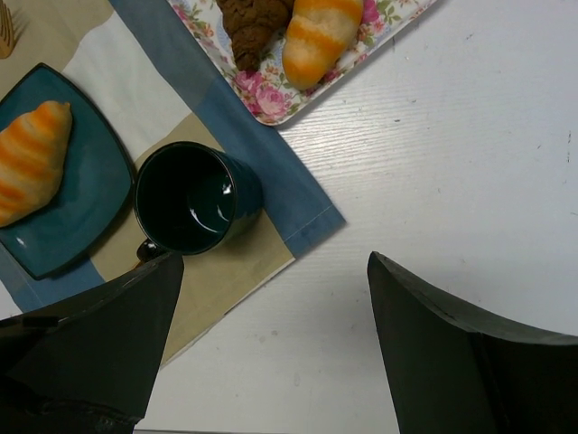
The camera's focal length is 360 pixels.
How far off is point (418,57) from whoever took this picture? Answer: 31.4 centimeters
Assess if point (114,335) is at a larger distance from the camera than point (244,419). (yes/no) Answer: no
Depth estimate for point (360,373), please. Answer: 34.4 centimeters
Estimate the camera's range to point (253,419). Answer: 37.0 centimeters
